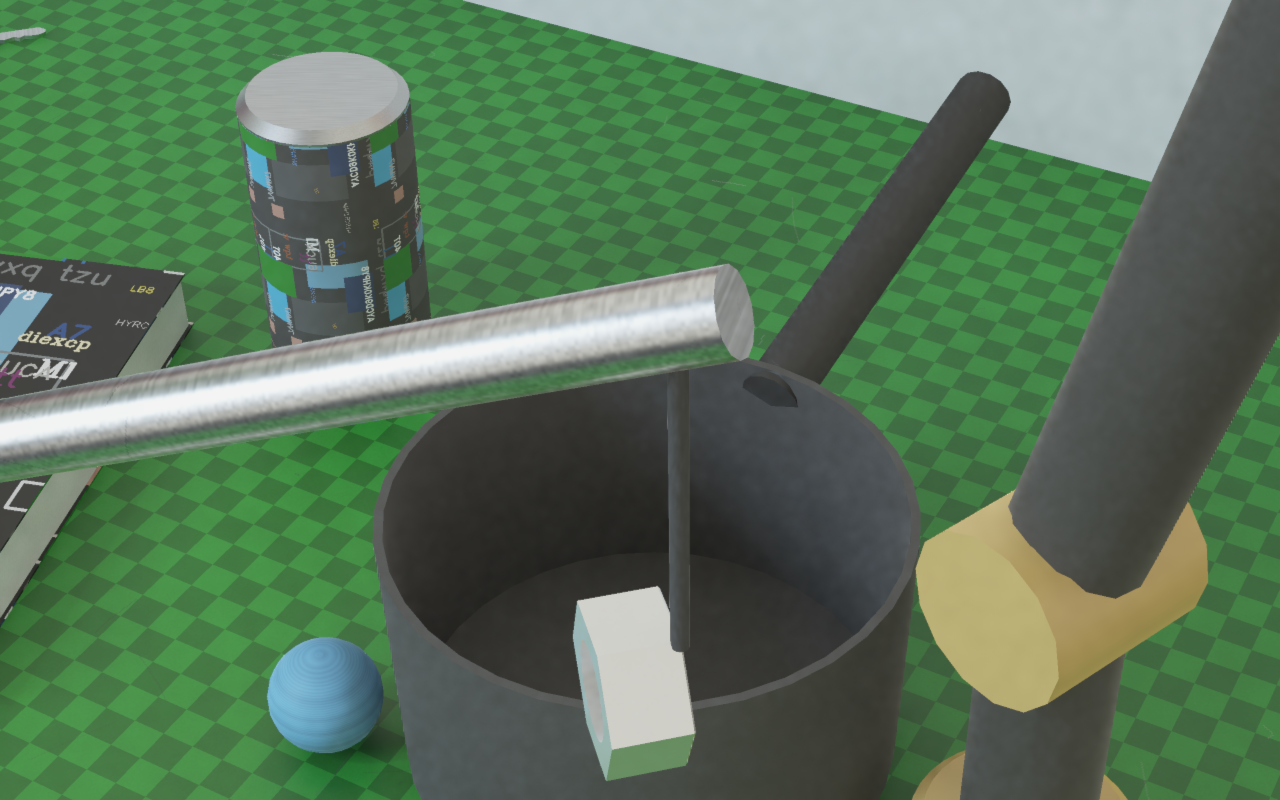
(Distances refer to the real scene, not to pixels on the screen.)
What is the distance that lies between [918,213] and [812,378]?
0.085m

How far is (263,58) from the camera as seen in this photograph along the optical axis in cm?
108.6

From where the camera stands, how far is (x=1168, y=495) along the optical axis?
528 millimetres

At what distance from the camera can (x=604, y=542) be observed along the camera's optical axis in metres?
0.786

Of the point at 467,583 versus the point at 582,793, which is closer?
the point at 582,793

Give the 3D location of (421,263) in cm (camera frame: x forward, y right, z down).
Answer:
(86.5, -8.7, -5.5)

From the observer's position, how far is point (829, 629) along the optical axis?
75.9cm

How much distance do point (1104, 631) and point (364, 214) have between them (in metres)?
0.368

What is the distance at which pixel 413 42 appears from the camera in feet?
3.594

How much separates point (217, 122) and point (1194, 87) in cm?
66.5

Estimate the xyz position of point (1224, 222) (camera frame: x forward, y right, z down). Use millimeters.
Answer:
(458, 124, -38)

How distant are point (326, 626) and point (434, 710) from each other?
130 millimetres

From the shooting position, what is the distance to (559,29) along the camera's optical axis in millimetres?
1104

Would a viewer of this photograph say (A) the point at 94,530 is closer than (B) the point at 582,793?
No

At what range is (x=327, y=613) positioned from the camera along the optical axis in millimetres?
775

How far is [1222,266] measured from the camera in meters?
0.467

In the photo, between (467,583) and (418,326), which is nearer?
(418,326)
